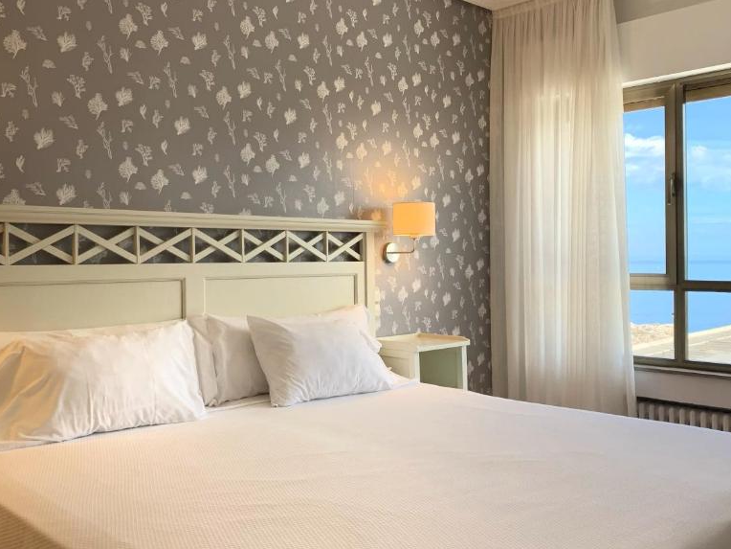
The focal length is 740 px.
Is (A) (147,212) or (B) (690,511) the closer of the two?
(B) (690,511)

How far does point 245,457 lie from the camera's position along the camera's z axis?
7.33ft

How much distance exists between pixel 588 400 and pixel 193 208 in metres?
2.47

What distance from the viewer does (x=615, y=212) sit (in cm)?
412

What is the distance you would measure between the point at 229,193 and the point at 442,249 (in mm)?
1526

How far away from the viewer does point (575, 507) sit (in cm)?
182

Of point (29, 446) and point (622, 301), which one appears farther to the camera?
point (622, 301)

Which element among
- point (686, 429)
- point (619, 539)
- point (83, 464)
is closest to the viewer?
point (619, 539)

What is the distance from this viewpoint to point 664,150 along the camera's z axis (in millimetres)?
4201

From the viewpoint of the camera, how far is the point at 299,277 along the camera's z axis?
3592mm

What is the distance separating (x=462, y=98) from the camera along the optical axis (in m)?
4.56

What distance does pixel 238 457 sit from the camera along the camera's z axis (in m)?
2.23

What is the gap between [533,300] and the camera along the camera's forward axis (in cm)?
447

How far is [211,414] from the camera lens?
2.83 metres

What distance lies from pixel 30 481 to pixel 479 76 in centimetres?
364

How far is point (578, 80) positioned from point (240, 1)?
201 centimetres

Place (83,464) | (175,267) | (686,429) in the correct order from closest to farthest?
(83,464), (686,429), (175,267)

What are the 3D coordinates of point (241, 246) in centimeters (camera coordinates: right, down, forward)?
(-57, -13, 337)

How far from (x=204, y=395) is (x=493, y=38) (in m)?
3.05

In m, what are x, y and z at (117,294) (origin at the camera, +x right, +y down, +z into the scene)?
(-0.99, 0.08, 2.93)

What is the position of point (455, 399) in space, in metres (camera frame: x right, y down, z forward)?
(0.38, 0.52, 3.13)

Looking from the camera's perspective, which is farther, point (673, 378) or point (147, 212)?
point (673, 378)

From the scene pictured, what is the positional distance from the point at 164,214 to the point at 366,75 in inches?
59.5
